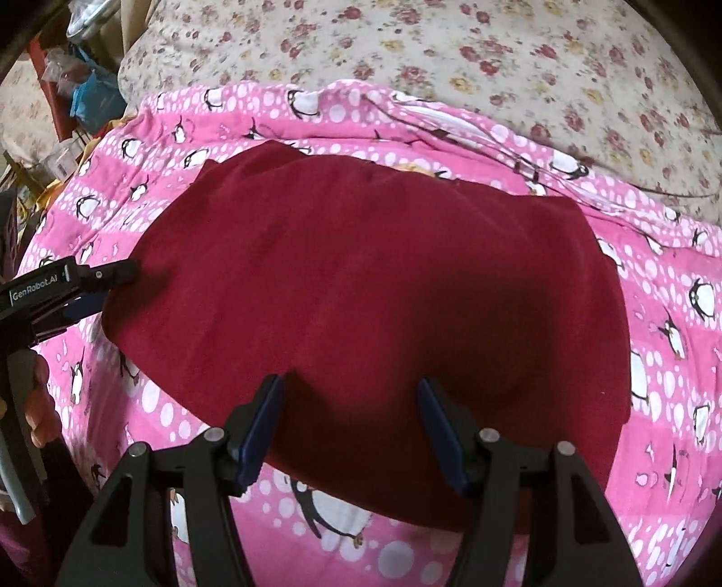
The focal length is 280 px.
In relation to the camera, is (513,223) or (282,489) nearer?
(282,489)

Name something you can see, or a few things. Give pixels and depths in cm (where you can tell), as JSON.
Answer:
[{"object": "pink penguin-print blanket", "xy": [654, 316]}, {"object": "dark red garment", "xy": [361, 289], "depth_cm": 14.4}, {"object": "floral sheet", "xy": [451, 68]}]

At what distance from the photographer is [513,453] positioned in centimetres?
6.3

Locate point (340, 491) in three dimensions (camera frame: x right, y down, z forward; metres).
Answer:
(-0.004, 0.083, 0.105)

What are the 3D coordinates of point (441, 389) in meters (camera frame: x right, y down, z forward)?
(0.037, 0.032, 0.103)

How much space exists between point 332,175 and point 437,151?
0.15 metres

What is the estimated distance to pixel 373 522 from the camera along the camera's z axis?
0.356 feet

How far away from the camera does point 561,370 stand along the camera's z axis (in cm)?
11.3

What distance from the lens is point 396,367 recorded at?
0.12 meters

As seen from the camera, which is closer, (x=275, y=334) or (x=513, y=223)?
(x=275, y=334)

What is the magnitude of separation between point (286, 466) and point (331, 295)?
89mm

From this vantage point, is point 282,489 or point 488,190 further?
point 488,190

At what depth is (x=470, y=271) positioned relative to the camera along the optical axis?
5.68 inches

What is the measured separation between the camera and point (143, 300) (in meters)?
0.16

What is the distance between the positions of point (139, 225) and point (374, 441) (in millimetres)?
353

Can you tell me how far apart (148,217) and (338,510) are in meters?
0.36

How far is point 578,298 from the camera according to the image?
0.13 m

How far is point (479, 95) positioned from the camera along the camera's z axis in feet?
0.68
